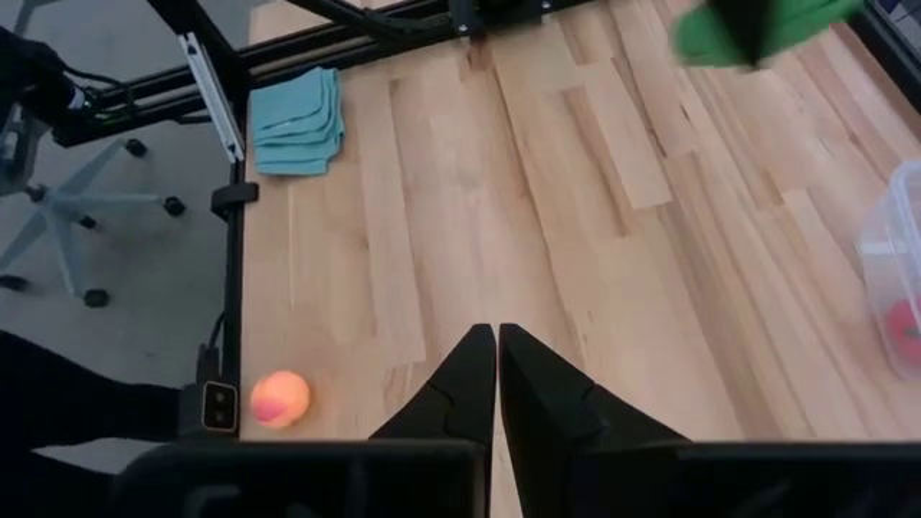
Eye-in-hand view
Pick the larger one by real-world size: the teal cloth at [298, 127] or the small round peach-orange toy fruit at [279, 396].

teal cloth

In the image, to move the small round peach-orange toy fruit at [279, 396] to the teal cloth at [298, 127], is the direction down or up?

up

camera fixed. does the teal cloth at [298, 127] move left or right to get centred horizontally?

right

